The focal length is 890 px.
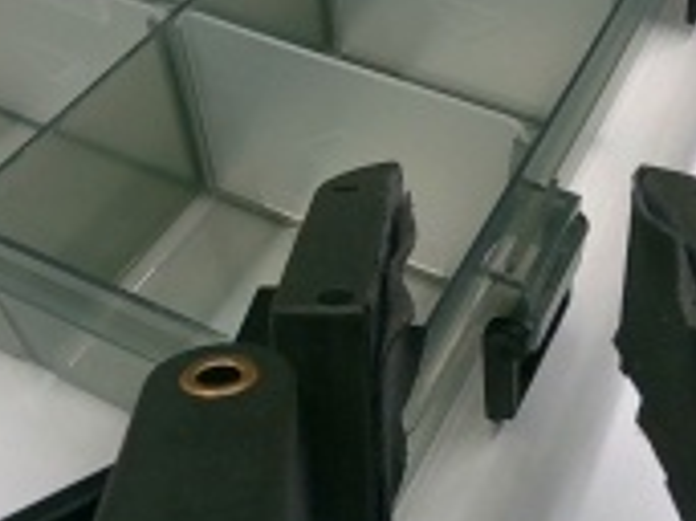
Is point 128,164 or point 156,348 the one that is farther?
point 128,164

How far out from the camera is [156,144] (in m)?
0.157

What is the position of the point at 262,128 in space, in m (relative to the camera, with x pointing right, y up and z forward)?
(-0.014, 0.022, 0.154)

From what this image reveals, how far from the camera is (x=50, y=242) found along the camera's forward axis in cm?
14.3

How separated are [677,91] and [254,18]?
9.5 centimetres

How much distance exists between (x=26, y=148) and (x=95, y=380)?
0.126 feet

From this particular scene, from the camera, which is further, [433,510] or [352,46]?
[352,46]

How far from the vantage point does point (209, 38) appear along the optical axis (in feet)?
0.472

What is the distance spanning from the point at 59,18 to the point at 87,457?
3.01 inches

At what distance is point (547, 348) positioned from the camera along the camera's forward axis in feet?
0.478

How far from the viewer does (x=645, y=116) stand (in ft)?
0.621

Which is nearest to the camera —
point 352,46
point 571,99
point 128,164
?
point 571,99

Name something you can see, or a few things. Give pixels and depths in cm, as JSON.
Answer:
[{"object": "small dark latch", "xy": [518, 339], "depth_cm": 12.2}]

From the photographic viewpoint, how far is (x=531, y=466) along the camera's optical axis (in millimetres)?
138

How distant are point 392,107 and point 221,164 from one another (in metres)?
0.045

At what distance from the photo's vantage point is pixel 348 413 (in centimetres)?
7.1

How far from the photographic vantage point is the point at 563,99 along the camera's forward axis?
128 millimetres

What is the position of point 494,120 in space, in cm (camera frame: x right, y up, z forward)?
(2.1, 2.0, 12.6)
